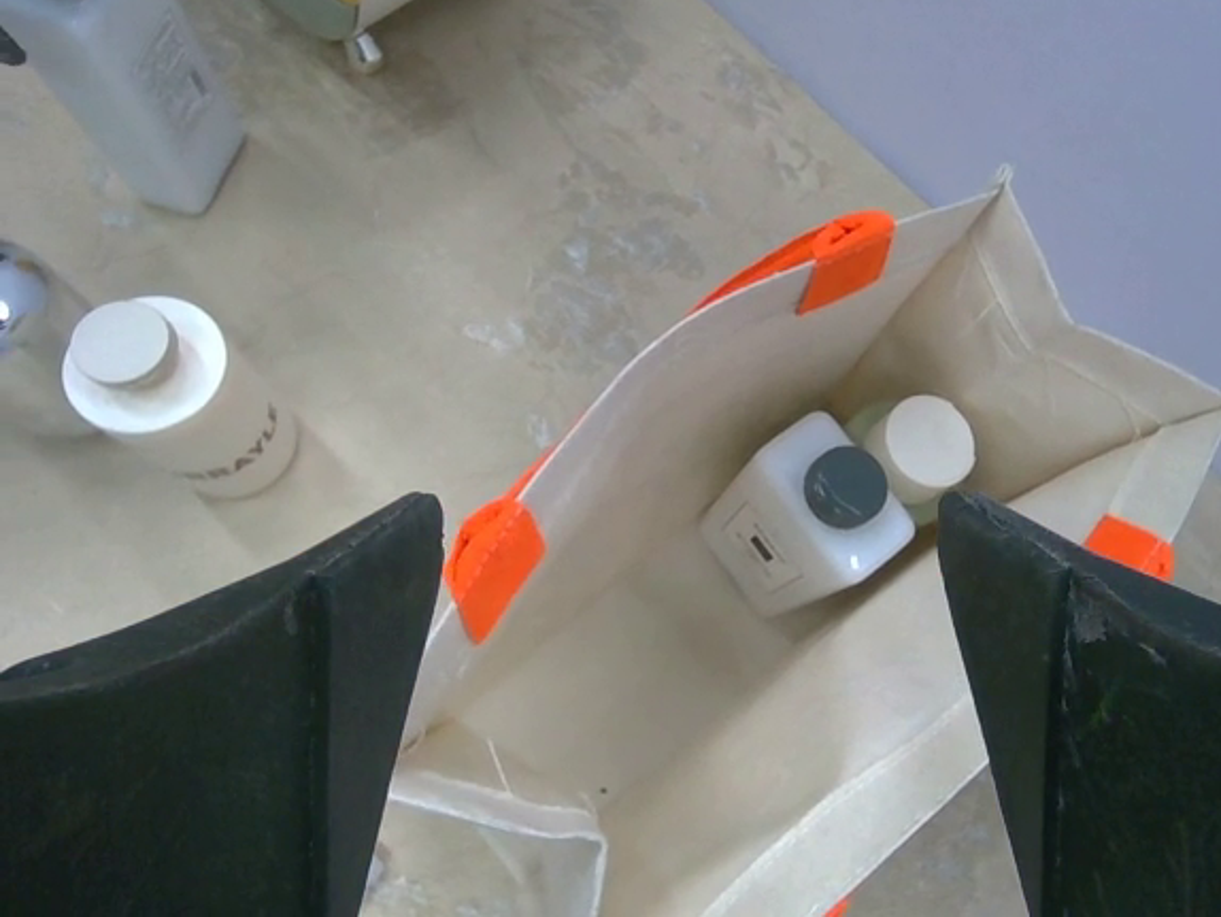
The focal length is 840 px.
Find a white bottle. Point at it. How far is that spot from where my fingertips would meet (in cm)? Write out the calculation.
Where the fingertips would meet: pixel (688, 506), depth ≈ 15.0 cm
White bottle: pixel (92, 11), depth ≈ 40.2 cm
Ahead = object depth − fingertip depth = 40.2 − 15.0 = 25.2 cm
Right of the fingertips ≈ -29.3 cm
Down from the fingertips ≈ -21.4 cm
Total distance = √(ahead² + right² + down²) = √(25.2² + (-29.3)² + (-21.4)²) = 44.2 cm
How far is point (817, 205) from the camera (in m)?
0.632
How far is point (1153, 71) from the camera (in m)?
0.470
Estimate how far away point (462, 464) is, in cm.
52.1
